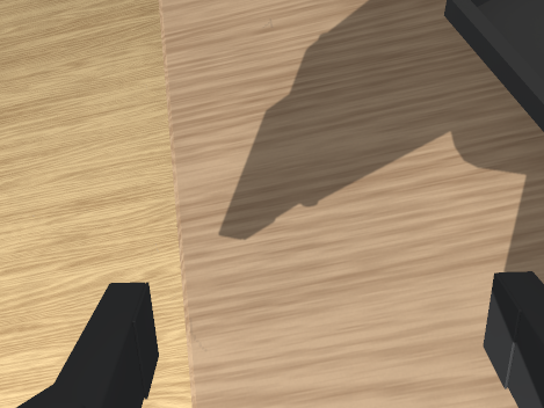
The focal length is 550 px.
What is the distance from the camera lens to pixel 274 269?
0.174m

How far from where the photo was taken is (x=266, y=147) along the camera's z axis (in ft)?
0.620

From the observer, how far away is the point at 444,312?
0.161 m

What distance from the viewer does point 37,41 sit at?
1.174 metres

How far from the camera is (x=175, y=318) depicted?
0.916 metres

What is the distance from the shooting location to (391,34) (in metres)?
0.197

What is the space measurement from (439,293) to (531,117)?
0.066 m

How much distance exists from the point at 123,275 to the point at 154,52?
45.7 centimetres

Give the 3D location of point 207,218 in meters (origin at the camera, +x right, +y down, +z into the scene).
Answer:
(-0.021, 0.005, 0.183)

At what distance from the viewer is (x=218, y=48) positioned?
0.679 ft

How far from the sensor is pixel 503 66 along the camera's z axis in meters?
0.177

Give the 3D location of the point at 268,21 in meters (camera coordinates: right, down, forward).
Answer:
(-0.001, -0.070, 0.208)

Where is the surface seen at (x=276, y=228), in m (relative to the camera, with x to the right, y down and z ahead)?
(0.001, 0.008, 0.178)

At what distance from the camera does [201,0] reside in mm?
217
